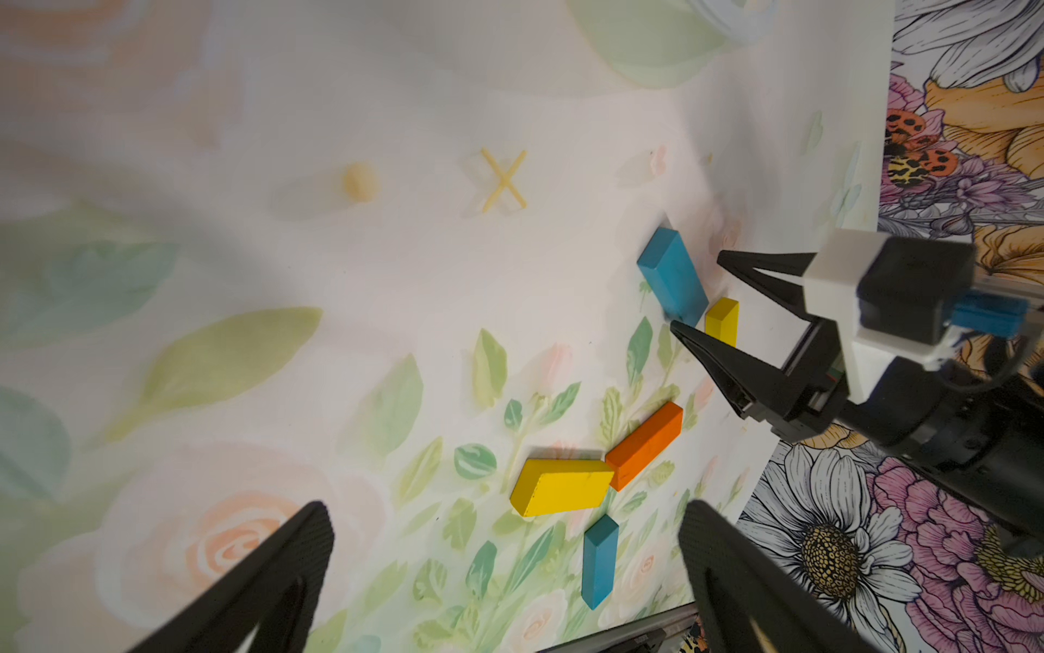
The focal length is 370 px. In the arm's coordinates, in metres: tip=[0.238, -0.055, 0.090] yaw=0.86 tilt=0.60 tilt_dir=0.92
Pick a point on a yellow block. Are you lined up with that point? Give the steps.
Yellow block: at (560, 486)
Spot straight below the gripper: (401, 370)
Offset right in the picture ≈ 0.087 m
Offset up in the picture ≈ -0.109 m
Picture right, in the arm's axes = (cos(yaw), sin(yaw)) = (cos(0.86), sin(0.86)) = (0.652, 0.758)
Picture up, in the arm's axes = (-sin(yaw), cos(yaw)) = (-0.758, 0.652)
Move = offset right · picture right + offset up · picture up = 0.087 · (0.652, 0.758) + (-0.109) · (-0.758, 0.652) = (0.139, -0.005) m
New position = tip + move = (0.238, -0.055) + (0.139, -0.005) = (0.377, -0.060) m
Distance to move = √(0.139² + (-0.005)²) = 0.139 m
Lined up (within 0.02 m)? 0.139 ≥ 0.02, so no
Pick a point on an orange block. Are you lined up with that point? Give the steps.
Orange block: at (636, 452)
Spot straight below the gripper: (401, 370)
Offset right in the picture ≈ 0.168 m
Offset up in the picture ≈ -0.127 m
Picture right, in the arm's axes = (cos(yaw), sin(yaw)) = (cos(0.86), sin(0.86)) = (0.652, 0.758)
Picture up, in the arm's axes = (-sin(yaw), cos(yaw)) = (-0.758, 0.652)
Move = offset right · picture right + offset up · picture up = 0.168 · (0.652, 0.758) + (-0.127) · (-0.758, 0.652) = (0.206, 0.045) m
New position = tip + move = (0.238, -0.055) + (0.206, 0.045) = (0.444, -0.010) m
Distance to move = √(0.206² + 0.045²) = 0.211 m
Lined up (within 0.02 m)? 0.211 ≥ 0.02, so no
